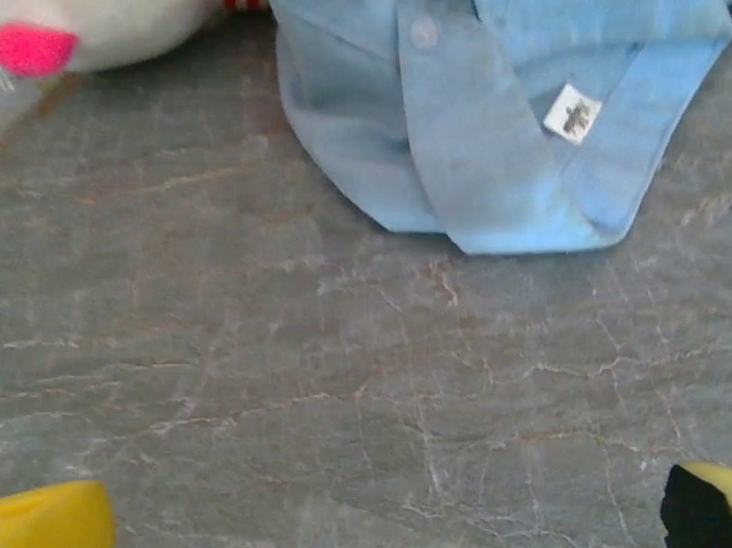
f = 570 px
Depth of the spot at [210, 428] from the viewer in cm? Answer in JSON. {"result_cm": 18.0}
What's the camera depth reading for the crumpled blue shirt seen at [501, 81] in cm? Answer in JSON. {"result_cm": 21.2}
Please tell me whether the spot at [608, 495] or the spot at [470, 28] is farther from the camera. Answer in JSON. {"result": "spot at [470, 28]"}
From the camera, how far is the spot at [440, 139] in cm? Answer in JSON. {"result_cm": 20.3}
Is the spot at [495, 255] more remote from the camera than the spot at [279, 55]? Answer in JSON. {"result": false}
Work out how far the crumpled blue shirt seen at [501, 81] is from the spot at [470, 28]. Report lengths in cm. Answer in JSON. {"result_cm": 2.8}
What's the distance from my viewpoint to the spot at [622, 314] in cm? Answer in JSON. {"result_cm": 19.2}
